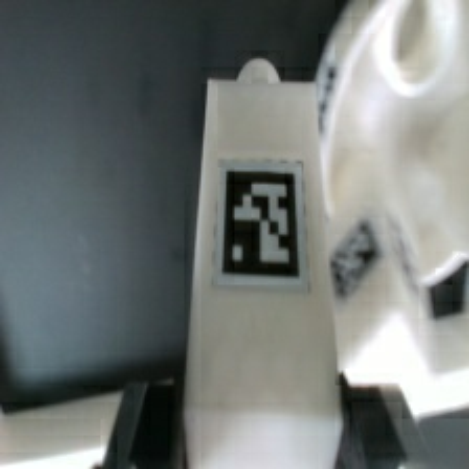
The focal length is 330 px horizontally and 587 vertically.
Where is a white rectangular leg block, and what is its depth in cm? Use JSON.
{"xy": [262, 390], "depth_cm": 7.4}
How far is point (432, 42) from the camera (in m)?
0.167
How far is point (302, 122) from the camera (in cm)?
9.7
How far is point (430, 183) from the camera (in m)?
0.197
